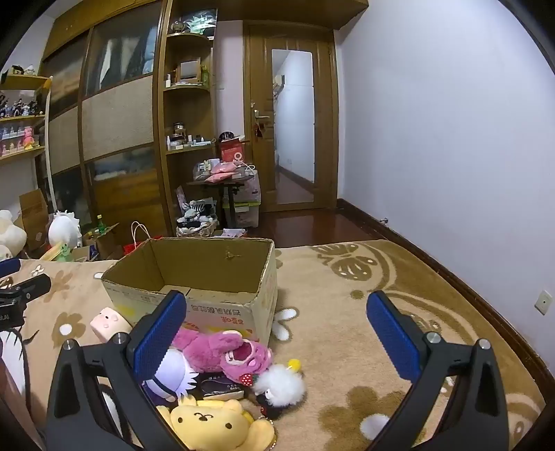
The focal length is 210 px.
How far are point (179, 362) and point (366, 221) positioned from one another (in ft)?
6.017

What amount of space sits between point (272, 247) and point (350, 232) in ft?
5.100

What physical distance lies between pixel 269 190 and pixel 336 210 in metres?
0.751

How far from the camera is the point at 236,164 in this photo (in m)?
1.228

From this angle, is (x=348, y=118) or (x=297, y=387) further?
(x=348, y=118)

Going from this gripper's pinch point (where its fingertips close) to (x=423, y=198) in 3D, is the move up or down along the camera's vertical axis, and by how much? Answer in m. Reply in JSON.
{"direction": "up", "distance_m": 0.236}

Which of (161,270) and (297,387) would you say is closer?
(297,387)

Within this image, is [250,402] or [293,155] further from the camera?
[293,155]

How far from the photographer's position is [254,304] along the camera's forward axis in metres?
0.208

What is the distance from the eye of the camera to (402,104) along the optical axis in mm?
1078

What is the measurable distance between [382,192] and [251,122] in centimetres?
128.0

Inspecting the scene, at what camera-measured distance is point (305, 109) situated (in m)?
1.835

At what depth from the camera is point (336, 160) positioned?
2.058 m

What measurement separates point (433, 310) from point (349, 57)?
7.221ft

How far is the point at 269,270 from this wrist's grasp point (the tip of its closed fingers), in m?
0.150

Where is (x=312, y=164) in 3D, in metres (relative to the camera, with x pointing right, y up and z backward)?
(0.355, 0.664, -2.075)

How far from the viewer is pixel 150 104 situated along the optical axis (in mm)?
1027

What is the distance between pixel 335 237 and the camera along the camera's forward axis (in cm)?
165.7

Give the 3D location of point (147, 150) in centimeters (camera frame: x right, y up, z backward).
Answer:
(-91.4, 56.4, -123.4)

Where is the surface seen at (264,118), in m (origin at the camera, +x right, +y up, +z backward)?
(-0.110, 1.021, -1.773)

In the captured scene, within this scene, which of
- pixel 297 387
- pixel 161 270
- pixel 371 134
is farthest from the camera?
pixel 371 134

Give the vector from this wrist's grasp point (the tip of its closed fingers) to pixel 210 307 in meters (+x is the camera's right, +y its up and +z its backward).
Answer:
(-0.071, -0.045, -0.079)

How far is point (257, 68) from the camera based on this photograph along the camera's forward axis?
156.3 cm

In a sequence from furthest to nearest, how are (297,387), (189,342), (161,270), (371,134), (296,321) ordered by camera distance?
(371,134)
(161,270)
(296,321)
(189,342)
(297,387)

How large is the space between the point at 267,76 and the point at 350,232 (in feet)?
5.300

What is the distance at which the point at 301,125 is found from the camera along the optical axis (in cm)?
189.6

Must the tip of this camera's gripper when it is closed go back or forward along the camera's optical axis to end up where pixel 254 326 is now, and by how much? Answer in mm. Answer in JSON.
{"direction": "forward", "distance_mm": 86}
